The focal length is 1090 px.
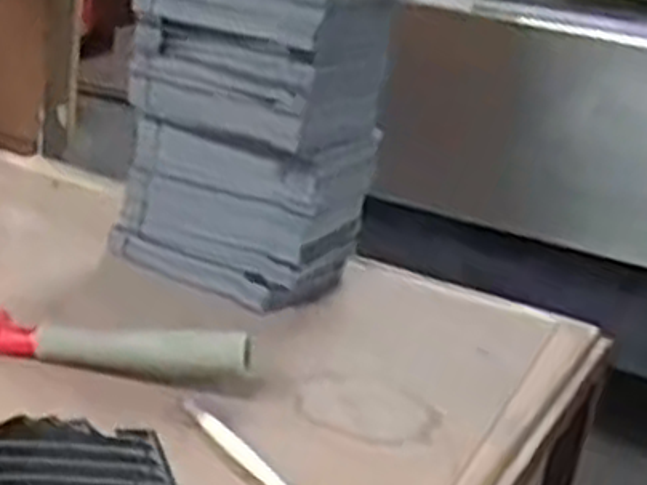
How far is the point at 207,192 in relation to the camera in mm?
860

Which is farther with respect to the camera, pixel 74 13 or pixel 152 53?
pixel 74 13

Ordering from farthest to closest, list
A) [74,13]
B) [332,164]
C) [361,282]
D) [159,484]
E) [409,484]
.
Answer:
[74,13]
[361,282]
[332,164]
[409,484]
[159,484]

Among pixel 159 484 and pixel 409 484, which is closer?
pixel 159 484

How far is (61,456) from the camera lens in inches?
22.04

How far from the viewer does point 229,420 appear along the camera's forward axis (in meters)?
0.650

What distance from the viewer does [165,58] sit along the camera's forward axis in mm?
845

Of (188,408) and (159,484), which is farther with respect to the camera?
(188,408)

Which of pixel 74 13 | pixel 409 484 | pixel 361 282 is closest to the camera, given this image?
pixel 409 484

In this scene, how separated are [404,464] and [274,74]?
11.83 inches

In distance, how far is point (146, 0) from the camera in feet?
2.749

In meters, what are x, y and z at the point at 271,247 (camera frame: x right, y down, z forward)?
(-0.040, 0.004, 0.836)

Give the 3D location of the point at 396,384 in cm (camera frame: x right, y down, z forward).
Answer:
(4.9, 9.7, 74.4)

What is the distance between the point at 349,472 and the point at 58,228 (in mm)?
417

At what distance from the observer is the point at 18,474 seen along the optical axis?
540 millimetres

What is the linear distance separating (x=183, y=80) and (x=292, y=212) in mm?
133

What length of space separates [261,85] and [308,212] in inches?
4.17

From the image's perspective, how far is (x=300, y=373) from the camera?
737mm

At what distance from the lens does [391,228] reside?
1.839m

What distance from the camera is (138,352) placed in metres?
0.680

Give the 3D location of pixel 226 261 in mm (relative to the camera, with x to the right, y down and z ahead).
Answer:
(-77, 15, 856)

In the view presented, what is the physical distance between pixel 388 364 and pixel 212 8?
0.293 m

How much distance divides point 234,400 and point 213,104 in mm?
256
